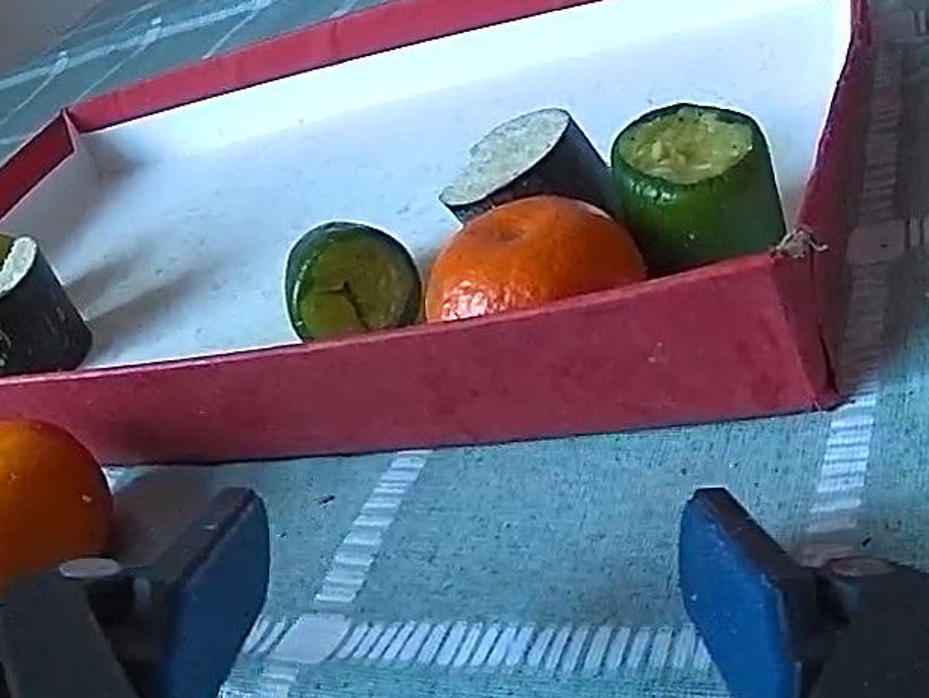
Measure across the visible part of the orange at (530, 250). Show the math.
Real span ≈ 3.9 cm
Endpoints: (428, 275), (624, 229)
Span in pixels = √((624 − 428)² + (275 − 229)²) = 201 px
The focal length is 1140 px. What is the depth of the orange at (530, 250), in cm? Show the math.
Depth = focal length × real span / span in pixels = 1140 × 3.9 / 201 = 22.1 cm
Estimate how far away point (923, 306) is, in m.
0.20
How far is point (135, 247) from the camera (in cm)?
37.7
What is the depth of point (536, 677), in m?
0.17
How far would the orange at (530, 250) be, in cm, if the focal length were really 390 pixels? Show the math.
Depth = focal length × real span / span in pixels = 390 × 3.9 / 201 = 7.6 cm
